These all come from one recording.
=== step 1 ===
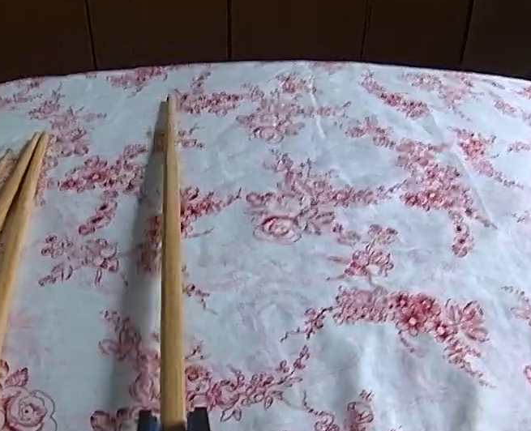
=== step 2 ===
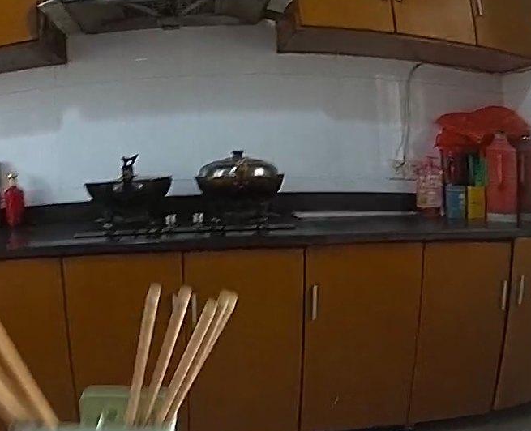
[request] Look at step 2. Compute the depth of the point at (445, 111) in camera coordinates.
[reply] Depth: 85.8 inches.
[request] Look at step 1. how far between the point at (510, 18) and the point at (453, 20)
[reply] Looks like 9.9 inches.
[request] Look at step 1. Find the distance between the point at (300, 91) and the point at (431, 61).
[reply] I'd say 55.5 inches.
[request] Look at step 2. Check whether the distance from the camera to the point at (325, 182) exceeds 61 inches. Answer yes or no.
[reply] yes
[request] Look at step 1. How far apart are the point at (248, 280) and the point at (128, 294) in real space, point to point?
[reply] About 1.7 inches, straight-line.
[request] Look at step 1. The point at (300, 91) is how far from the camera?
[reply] Close to 12.5 inches.
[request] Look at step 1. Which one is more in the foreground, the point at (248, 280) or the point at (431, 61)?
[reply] The point at (248, 280) is closest.
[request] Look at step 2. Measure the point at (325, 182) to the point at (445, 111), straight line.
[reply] Around 27.1 inches, point to point.
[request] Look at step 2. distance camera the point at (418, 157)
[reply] Somewhere near 85.4 inches.
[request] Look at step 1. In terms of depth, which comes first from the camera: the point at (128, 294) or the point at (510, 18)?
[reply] The nearer one is the point at (128, 294).
